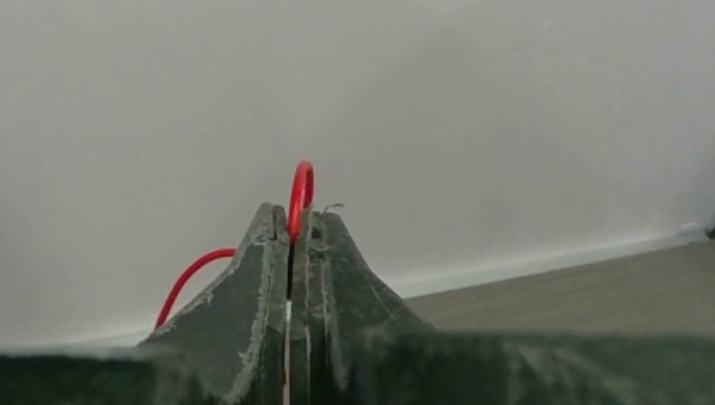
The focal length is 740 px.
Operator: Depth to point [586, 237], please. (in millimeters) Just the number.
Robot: 1122
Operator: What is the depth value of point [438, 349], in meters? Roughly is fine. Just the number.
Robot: 0.04
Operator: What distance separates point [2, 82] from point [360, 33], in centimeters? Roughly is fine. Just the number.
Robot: 36
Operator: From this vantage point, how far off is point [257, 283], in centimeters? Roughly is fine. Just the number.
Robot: 10
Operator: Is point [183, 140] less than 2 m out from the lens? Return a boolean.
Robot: True
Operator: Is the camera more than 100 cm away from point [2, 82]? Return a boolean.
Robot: False
